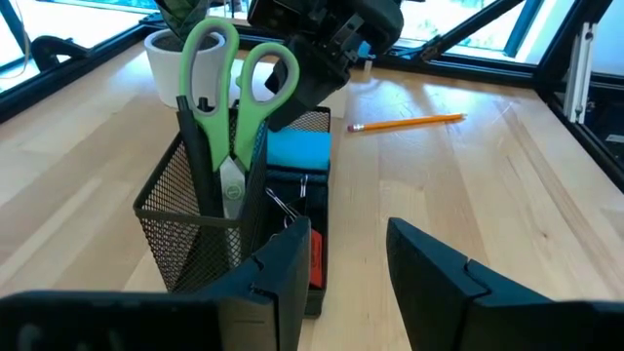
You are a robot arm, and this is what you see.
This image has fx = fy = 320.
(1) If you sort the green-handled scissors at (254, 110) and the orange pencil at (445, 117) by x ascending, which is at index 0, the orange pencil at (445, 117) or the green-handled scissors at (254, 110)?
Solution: the green-handled scissors
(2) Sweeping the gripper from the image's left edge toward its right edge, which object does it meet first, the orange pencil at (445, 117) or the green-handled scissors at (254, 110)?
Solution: the green-handled scissors
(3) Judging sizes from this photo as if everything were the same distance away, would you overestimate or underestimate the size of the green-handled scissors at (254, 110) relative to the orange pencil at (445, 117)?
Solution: overestimate
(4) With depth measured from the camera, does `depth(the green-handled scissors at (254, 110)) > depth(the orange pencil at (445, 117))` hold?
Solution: no
